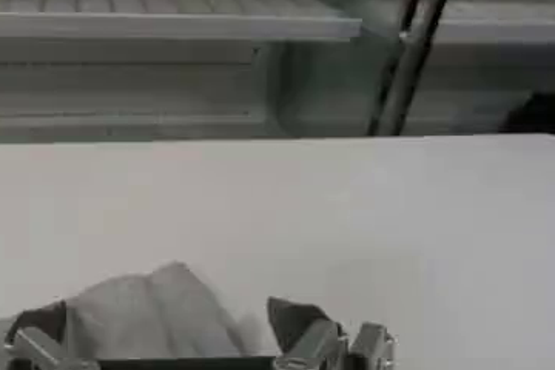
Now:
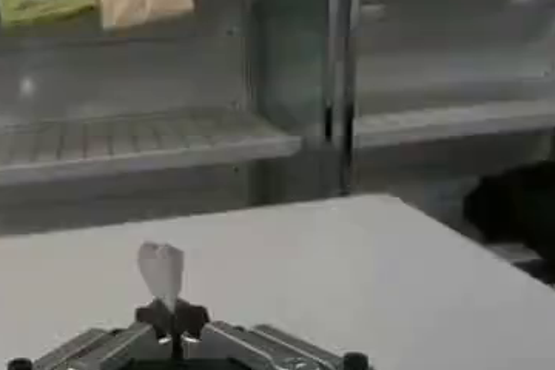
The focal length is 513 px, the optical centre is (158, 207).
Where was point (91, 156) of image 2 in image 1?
[87, 10]
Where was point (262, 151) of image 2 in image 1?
[309, 32]
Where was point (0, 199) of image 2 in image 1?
out of view
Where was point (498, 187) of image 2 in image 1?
out of view
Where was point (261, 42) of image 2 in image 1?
out of view
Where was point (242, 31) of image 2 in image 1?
out of view
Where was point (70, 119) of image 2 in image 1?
out of view
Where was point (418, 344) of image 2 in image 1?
out of view
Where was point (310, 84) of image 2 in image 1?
out of view
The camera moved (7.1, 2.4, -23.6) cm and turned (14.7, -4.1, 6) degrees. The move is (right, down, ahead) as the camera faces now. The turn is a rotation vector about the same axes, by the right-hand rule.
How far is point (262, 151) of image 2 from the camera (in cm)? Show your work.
Same point in image 1: (309, 32)
Lens distortion: small
Without the rotation = (309, 32) rotated by (-14.7, 4.1, -6) degrees = (328, 152)
Disparity in x = 328 − 262 = 66 px
Pixels from centre = 328 − 158 = 170 px
Depth = (focal length × move right − pixels from centre × move ahead) / disparity = (513 × 7.1 − 170 × (-23.6)) / 66 = (3642.3 − (-4012)) / 66 = 7654.3 / 66 = 116.0 cm
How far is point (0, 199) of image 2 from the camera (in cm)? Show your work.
Same point in image 1: out of view, so can't triangulate
Estimated depth ≈ 147.5 cm
